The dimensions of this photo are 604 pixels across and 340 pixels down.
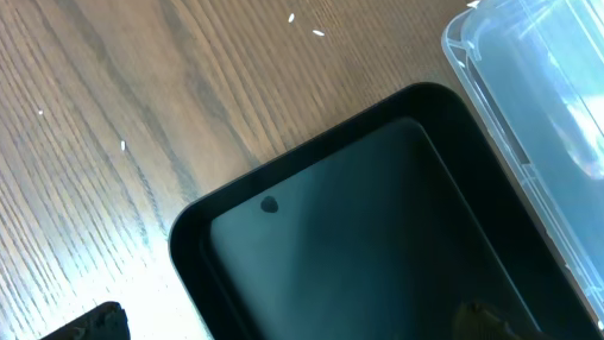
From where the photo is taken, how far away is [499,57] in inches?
10.96

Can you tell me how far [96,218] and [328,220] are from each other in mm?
150

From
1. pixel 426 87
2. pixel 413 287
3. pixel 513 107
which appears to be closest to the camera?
pixel 426 87

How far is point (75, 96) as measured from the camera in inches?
9.91

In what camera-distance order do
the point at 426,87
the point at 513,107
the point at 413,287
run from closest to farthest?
the point at 426,87 < the point at 413,287 < the point at 513,107

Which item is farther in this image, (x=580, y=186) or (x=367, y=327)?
(x=580, y=186)

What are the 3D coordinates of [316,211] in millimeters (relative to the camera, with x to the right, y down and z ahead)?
(9, 27, 253)

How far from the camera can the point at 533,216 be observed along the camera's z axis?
0.872 feet

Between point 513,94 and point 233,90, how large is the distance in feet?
0.638

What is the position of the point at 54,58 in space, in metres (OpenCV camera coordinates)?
(-0.166, -0.074, 0.254)

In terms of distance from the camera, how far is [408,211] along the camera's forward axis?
0.259 meters

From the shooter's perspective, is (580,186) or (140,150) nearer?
(140,150)

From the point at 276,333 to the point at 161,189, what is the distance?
0.119 m

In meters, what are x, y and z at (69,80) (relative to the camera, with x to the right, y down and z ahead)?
(-0.155, -0.060, 0.253)

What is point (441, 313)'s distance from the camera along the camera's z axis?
25.3 cm

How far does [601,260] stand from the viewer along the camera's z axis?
10.46 inches

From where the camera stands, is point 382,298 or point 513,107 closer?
point 382,298

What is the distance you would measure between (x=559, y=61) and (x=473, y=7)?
2.81 inches

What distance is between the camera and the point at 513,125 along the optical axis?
273mm

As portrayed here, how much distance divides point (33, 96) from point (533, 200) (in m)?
0.343

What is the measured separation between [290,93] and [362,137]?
0.057 m

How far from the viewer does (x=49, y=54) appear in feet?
0.833

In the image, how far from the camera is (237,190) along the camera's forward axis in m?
0.226
